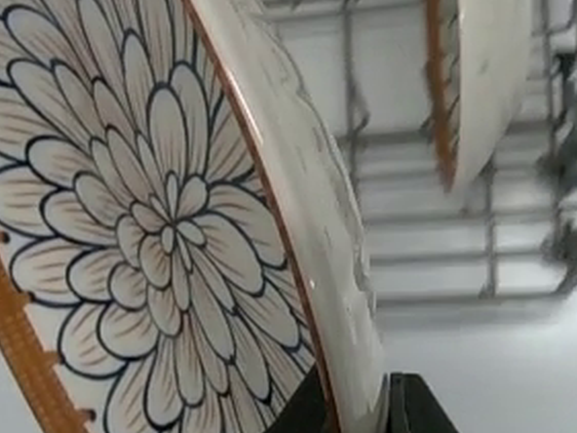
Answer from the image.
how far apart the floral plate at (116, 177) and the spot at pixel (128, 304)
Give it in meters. Looks like 0.036 m.
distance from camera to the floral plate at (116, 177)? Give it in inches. Its depth is about 8.6 in.
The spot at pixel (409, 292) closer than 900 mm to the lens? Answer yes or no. Yes
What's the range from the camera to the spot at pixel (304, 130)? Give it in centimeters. The camera is 11.0 cm from the spot at pixel (304, 130).
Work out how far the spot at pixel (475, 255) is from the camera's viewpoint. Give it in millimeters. It's roughly 535 mm from the lens.
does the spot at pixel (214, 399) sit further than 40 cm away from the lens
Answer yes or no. No
